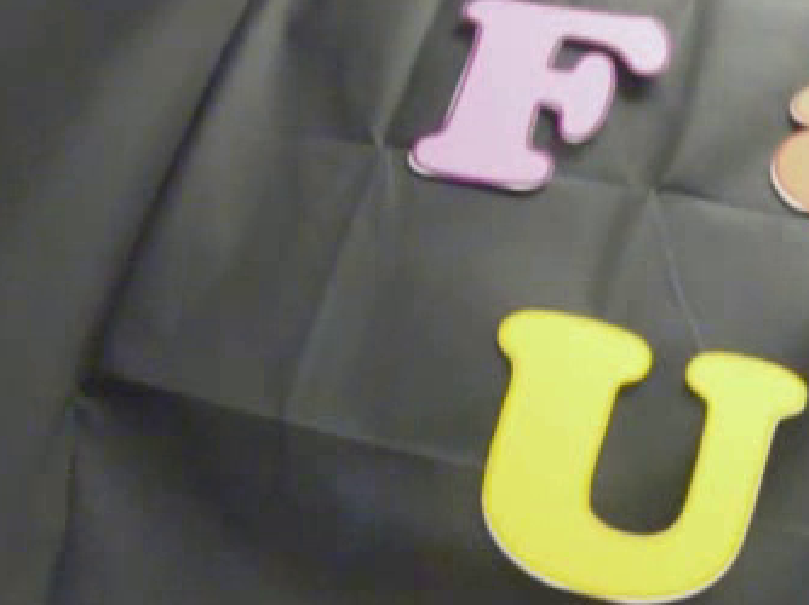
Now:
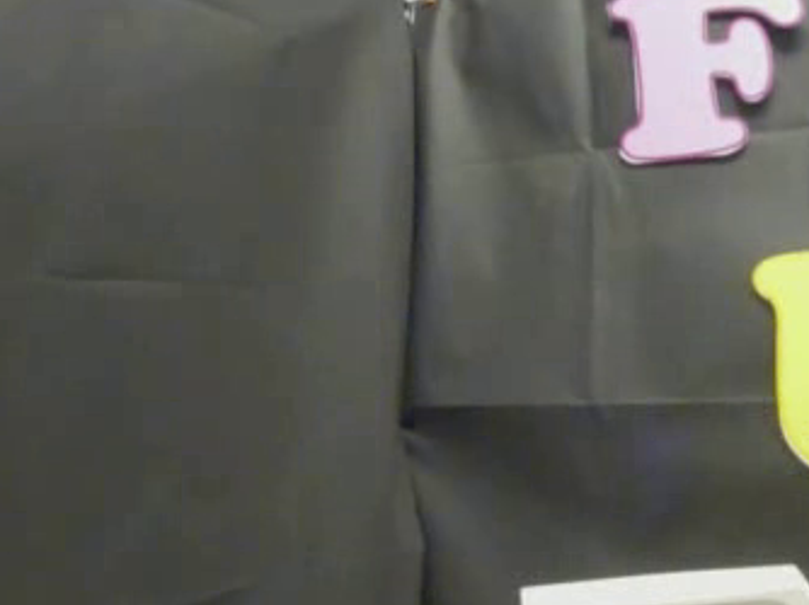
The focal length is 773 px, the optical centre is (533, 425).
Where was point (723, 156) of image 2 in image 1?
[515, 190]
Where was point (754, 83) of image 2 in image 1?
[581, 123]
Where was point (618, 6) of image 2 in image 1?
[476, 6]
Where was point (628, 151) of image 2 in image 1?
[418, 157]
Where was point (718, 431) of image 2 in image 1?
[410, 486]
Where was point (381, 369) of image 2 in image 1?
[74, 319]
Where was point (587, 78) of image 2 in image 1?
[409, 71]
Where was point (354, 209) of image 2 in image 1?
[115, 144]
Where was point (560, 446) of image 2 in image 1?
[233, 458]
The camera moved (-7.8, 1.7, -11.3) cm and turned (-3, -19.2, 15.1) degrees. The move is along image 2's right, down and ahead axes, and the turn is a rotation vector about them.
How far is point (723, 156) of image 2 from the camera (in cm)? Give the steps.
Same point in image 1: (515, 190)
Lens distortion: too large to triangulate
Depth: about 104.8 cm
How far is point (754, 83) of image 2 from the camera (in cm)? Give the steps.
Same point in image 1: (581, 123)
Lens distortion: too large to triangulate
Depth: about 102.1 cm
